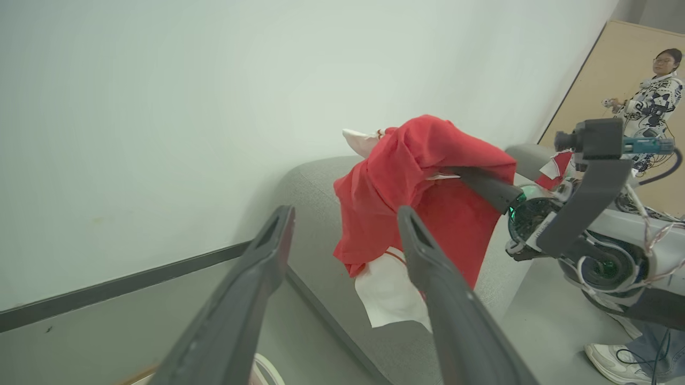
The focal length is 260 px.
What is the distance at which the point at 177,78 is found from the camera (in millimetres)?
433

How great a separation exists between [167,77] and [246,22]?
170 mm

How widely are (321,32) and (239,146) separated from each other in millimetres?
309

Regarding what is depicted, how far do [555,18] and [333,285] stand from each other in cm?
168.7

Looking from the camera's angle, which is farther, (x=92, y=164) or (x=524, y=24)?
(x=524, y=24)

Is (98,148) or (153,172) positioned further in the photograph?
(153,172)

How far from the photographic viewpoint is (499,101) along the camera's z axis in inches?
56.18

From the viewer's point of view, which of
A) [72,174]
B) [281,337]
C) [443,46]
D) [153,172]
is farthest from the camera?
[443,46]

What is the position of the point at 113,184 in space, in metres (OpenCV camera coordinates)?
(-0.426, -0.039, 0.454)

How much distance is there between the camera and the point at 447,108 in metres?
1.095

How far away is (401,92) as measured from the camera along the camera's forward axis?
0.837 meters

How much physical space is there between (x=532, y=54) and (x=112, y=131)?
1.846m

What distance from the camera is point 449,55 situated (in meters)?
0.893

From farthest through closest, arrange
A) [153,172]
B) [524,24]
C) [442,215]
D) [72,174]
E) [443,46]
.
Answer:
[524,24]
[443,46]
[153,172]
[72,174]
[442,215]

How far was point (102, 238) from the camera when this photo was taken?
1.614 ft

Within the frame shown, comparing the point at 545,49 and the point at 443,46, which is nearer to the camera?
the point at 443,46

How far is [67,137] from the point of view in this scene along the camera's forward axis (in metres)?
0.375

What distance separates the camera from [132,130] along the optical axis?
16.97 inches

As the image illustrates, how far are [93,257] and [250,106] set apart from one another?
1.463ft

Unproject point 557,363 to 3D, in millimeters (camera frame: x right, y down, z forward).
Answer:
(608, 457, 711)

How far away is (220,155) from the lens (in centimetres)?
56.4

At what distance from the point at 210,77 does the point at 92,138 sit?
8.58 inches

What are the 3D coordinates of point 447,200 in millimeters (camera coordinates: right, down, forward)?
(105, -4, 265)
